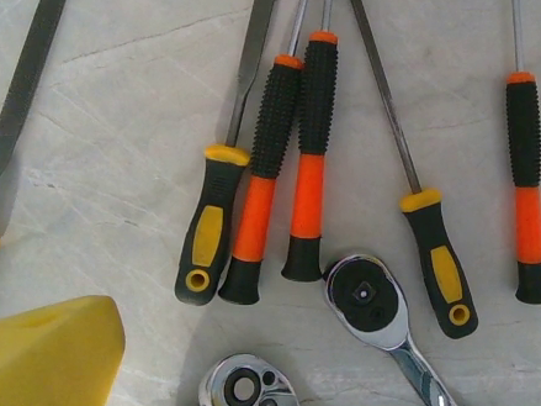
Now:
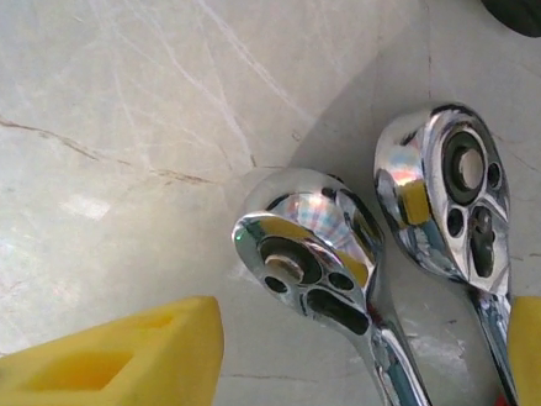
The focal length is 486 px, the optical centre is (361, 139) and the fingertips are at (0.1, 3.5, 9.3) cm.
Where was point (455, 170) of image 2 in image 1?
[233, 395]
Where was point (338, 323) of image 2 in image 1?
out of view
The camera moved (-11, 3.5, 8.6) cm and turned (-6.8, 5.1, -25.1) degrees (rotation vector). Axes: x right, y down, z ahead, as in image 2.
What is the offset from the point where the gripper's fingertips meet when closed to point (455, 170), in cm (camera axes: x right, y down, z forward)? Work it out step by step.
Same point in image 1: (233, 395)
Lens distortion: small
Without the rotation = (233, 395) rotated by (6.8, -5.1, 25.1) degrees = (109, 250)
Disparity in x = 109 - 455 = -346 px
Pixels from centre = 109 - 361 = -252 px
Depth = (focal length * move right - pixels from centre * move ahead) / disparity = (486 * (-11) - (-252) * 8.6) / (-346) = (-5346 - (-2167.2)) / (-346) = -3178.8 / (-346) = 9.2 cm
Right of the camera = (x - centre x) * depth / focal length = (455 - 361) * 9.2 / 486 = 1.8 cm
Down from the camera = (y - centre y) * depth / focal length = (170 - 139) * 9.2 / 486 = 0.6 cm
From the fingertips = (right, down, depth) - fingertips = (1.8, 0.6, 9.2) - (0.1, 3.5, 9.3) = (1.7, -2.9, -0.1) cm
Would the fingertips close on that exact spot? no
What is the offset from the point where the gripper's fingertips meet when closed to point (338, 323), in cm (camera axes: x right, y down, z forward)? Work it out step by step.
Same point in image 1: out of view, so can't triangulate
Depth ~ 10.0 cm
Right of the camera = (x - centre x) * depth / focal length = (338 - 361) * 10.0 / 486 = -0.5 cm
Down from the camera = (y - centre y) * depth / focal length = (323 - 139) * 10.0 / 486 = 3.8 cm
From the fingertips = (right, down, depth) - fingertips = (-0.5, 3.8, 10.0) - (0.1, 3.5, 9.3) = (-0.6, 0.3, 0.7) cm
Would the fingertips close on that exact spot? maybe
